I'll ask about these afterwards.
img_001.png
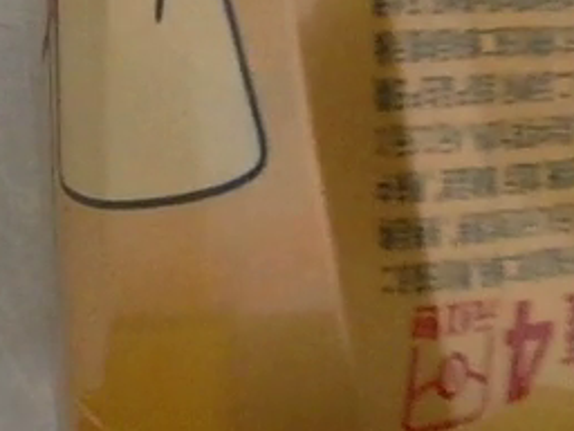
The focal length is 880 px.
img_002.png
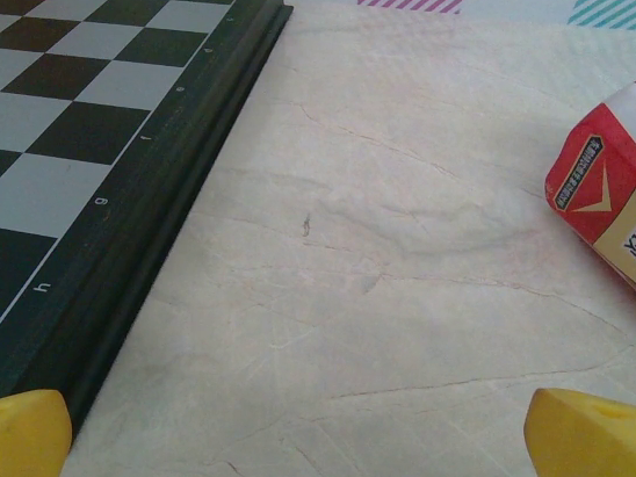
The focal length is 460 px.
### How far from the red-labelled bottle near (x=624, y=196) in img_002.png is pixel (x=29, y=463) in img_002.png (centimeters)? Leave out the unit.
20.1

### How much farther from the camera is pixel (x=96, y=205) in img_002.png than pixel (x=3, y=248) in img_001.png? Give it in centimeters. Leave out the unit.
5.1

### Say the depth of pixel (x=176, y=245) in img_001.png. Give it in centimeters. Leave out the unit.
6.6

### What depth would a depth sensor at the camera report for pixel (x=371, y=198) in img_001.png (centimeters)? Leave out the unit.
6.2

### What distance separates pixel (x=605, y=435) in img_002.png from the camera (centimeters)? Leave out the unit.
7.4

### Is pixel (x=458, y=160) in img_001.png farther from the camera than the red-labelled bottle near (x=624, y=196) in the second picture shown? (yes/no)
no

